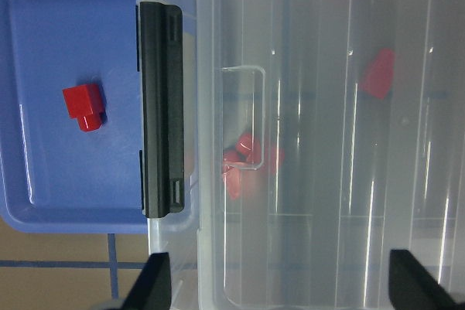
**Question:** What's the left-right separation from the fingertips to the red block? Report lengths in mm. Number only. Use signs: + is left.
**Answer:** 217

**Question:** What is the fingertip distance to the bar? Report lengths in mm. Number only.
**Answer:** 175

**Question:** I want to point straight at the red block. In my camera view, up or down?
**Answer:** up

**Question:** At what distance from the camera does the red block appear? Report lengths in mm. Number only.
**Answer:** 435

